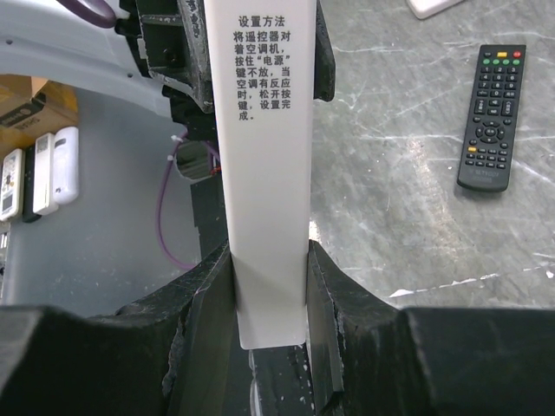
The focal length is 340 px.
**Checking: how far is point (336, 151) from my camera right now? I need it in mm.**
Approximately 440 millimeters

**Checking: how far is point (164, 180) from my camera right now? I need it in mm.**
Approximately 513 millimeters

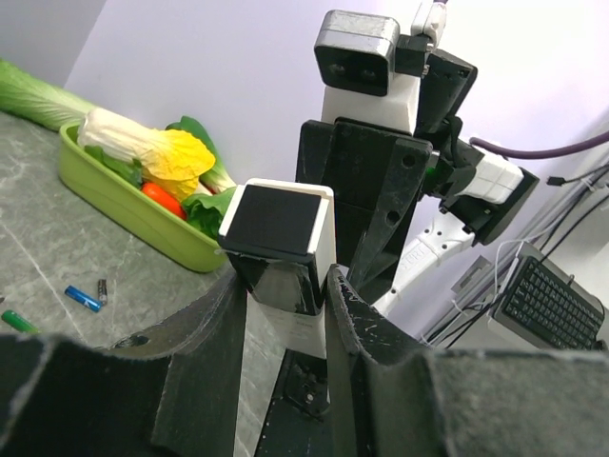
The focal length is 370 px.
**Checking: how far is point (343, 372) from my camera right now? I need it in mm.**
Approximately 33 millimeters

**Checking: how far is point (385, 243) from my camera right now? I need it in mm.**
Approximately 215 millimeters

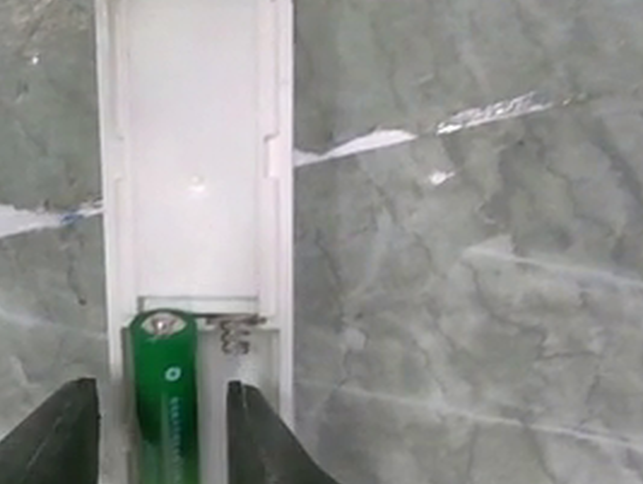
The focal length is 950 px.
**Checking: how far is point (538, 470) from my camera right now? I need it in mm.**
Approximately 175 millimeters

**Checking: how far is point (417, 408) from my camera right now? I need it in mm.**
Approximately 173 millimeters

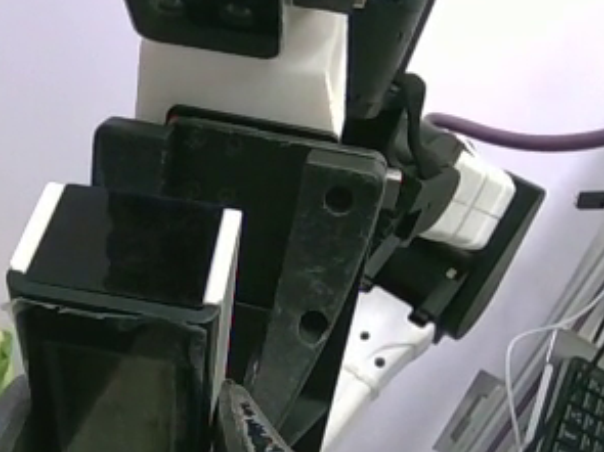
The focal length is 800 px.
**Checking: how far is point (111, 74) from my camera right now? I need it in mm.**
Approximately 803 millimeters

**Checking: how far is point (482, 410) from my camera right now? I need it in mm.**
Approximately 882 millimeters

